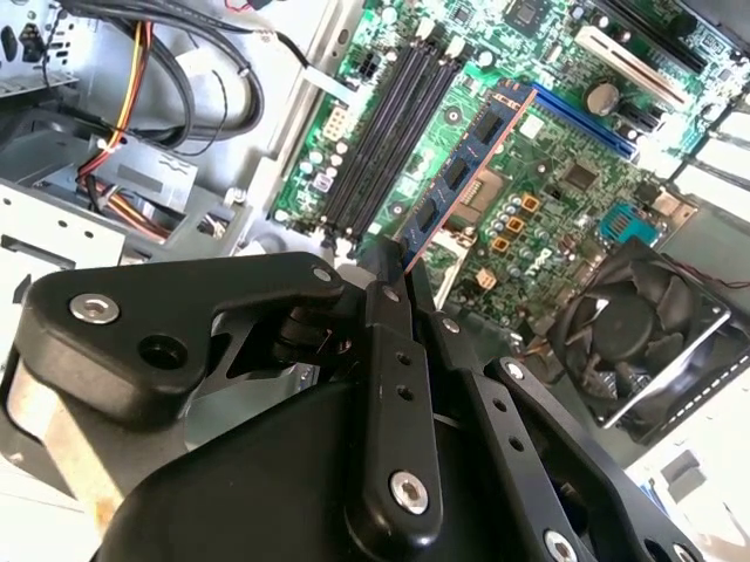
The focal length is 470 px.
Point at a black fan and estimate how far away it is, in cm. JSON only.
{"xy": [645, 316], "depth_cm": 26.8}
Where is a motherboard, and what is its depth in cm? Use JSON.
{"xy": [631, 79], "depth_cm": 29.5}
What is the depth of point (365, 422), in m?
0.073
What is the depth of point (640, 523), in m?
0.079
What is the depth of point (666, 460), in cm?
25.1
